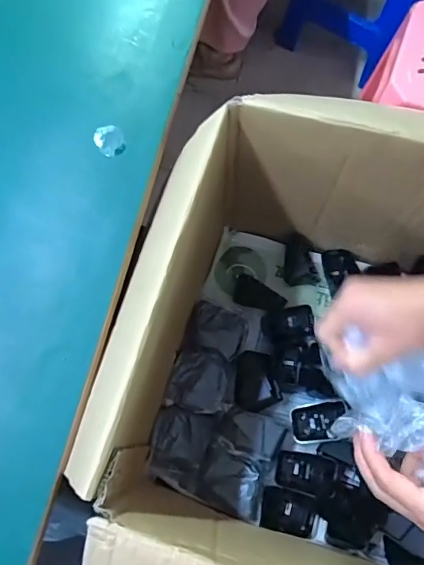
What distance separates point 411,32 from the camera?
857mm

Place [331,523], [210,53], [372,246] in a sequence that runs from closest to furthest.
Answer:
[331,523] < [372,246] < [210,53]

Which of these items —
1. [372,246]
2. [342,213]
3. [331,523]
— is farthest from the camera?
[372,246]

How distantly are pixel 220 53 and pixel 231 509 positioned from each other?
1333 millimetres

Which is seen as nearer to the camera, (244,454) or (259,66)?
(244,454)

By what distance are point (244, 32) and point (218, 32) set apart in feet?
0.280

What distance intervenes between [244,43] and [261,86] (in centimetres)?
15.2

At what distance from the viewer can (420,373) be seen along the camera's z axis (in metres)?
0.393

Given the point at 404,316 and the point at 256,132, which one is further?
the point at 256,132

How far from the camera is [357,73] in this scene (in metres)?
1.437

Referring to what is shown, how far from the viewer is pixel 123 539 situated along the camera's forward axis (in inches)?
11.51

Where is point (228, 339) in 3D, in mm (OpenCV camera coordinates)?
(20, 71, 550)

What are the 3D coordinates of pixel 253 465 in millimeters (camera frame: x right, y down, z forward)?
(47, 205, 499)

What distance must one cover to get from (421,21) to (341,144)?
0.644 metres

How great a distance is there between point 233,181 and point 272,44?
112.9 cm

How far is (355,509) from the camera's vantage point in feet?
1.592

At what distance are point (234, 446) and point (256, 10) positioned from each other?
1270mm

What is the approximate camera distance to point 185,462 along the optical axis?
1.644 feet

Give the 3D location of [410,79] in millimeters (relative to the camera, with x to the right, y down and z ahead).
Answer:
(373, -382, 836)

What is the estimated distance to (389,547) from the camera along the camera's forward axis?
498 millimetres

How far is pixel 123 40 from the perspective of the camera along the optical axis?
0.532 m

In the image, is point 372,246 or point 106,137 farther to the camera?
point 372,246

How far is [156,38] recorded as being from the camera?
1.738ft
